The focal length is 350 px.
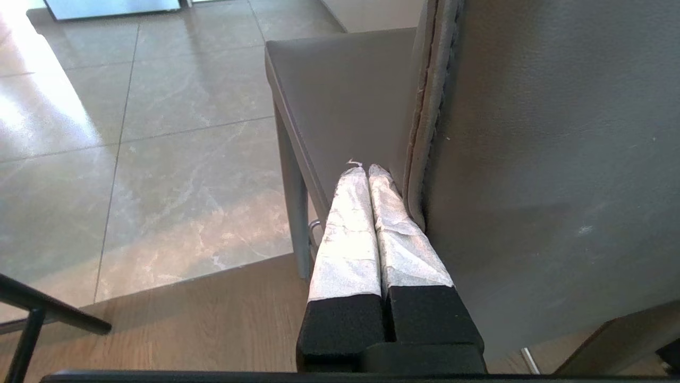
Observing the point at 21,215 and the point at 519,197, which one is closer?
the point at 519,197

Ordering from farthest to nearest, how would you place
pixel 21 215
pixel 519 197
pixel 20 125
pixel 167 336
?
pixel 20 125 → pixel 21 215 → pixel 167 336 → pixel 519 197

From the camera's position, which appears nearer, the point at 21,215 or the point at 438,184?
the point at 438,184

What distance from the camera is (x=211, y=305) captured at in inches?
31.33

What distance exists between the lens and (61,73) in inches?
55.33

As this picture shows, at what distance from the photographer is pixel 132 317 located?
76.7 cm

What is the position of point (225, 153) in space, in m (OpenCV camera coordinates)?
(-0.393, -0.151, 1.147)

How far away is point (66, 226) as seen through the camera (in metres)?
0.919

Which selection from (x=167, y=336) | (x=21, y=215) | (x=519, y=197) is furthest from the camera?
(x=21, y=215)

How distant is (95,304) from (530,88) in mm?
970

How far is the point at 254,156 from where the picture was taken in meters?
1.143

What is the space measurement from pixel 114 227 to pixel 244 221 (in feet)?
1.145

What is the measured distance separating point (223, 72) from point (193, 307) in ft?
3.544

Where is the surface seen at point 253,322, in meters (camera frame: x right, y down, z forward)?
(-0.204, 0.280, 0.777)

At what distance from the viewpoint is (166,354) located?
721 millimetres

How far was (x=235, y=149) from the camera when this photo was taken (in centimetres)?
116.1

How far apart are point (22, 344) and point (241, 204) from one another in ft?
1.816

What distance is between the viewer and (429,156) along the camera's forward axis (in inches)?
4.60

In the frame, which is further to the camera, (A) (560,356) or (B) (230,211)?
(B) (230,211)

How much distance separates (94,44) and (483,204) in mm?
2035

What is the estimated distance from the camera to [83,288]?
0.806m

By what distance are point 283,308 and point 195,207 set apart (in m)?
0.413

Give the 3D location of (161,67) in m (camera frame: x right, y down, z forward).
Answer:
(-0.797, -0.578, 1.490)
